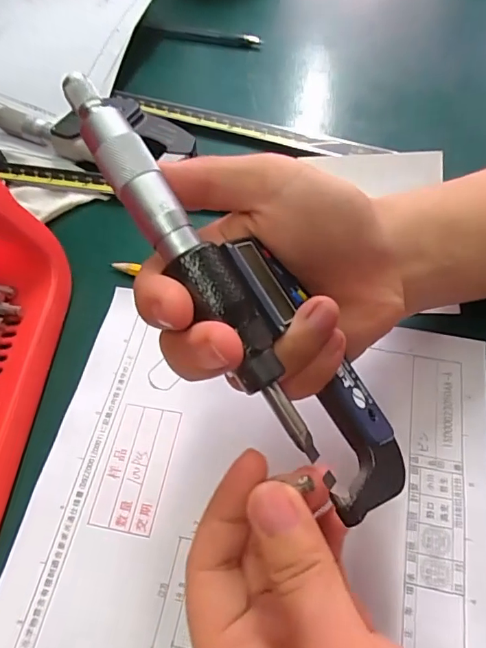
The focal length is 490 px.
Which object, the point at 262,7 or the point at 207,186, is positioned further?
the point at 262,7

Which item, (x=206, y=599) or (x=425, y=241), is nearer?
(x=206, y=599)

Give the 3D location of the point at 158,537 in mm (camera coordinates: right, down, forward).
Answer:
(-39, 98, 223)

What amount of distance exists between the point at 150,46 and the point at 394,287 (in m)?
0.343

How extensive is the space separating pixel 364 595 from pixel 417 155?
248 mm

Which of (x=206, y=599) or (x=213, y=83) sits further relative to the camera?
(x=213, y=83)

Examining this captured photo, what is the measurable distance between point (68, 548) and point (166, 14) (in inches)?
16.08

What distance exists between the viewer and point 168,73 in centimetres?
40.5

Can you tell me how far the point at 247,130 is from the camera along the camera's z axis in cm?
34.4

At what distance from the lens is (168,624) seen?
0.677 feet

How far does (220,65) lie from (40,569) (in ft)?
1.235

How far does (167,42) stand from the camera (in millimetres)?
414

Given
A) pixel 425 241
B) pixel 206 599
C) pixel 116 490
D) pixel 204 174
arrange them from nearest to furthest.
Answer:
pixel 206 599 < pixel 204 174 < pixel 425 241 < pixel 116 490

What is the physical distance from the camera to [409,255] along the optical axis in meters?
0.198

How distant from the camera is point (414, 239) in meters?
0.199

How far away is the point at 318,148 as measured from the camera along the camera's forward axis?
0.333 m

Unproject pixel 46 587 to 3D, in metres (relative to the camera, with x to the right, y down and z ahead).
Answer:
(-0.088, 0.117, 0.216)

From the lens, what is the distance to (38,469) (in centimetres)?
24.0

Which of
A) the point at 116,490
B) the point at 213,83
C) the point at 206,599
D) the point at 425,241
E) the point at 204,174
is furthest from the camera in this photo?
the point at 213,83

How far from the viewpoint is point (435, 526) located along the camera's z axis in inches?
8.50

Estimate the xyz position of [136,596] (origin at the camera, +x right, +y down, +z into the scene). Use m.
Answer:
(-0.046, 0.119, 0.212)

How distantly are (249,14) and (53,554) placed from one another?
1.396 feet
